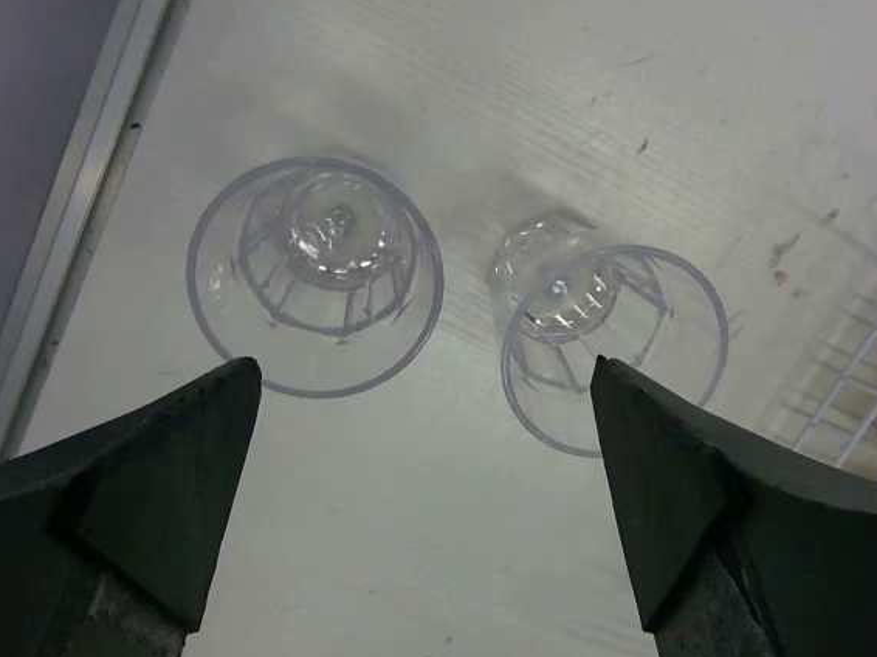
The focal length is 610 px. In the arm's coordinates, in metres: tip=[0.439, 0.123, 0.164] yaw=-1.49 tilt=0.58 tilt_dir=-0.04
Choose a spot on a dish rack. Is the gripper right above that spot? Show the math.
Dish rack: pixel (871, 428)
Going straight down, the gripper lands at: (405, 267)
Gap right in the image ≈ 0.265 m
Gap up in the image ≈ -0.097 m
Image right, in the arm's axes = (cos(yaw), sin(yaw)) = (cos(-1.49), sin(-1.49)) = (0.081, -0.997)
Image up, in the arm's axes = (-sin(yaw), cos(yaw)) = (0.997, 0.081)
Move = gap right × image right + gap up × image up = 0.265 × (0.081, -0.997) + (-0.097) × (0.997, 0.081) = (-0.075, -0.272) m
New position = tip + move = (0.439, 0.123) + (-0.075, -0.272) = (0.364, -0.149) m
Distance to move = √((-0.075)² + (-0.272)²) = 0.282 m
Lined up (within 0.02 m)? 0.282 ≥ 0.02, so no
